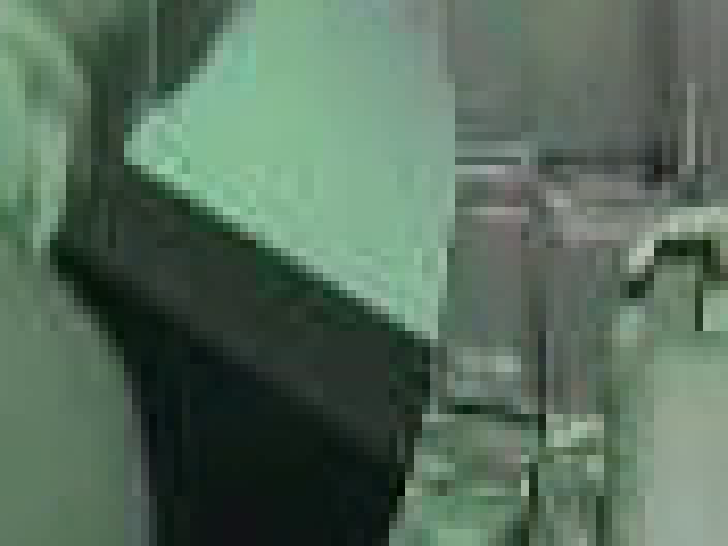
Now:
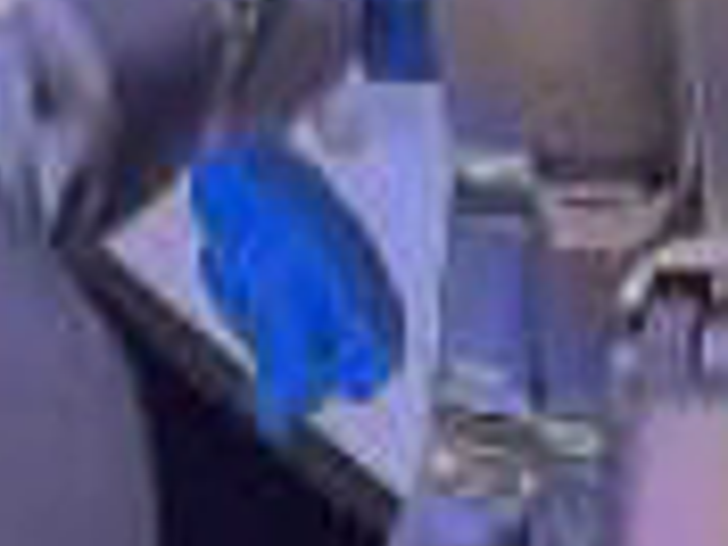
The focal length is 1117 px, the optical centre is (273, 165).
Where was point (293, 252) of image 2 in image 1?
out of view
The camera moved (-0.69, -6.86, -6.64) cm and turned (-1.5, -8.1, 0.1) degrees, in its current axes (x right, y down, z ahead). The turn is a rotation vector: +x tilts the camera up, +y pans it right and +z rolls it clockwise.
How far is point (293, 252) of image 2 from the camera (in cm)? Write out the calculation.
Same point in image 1: out of view, so can't triangulate
Estimated depth ~ 23.5 cm
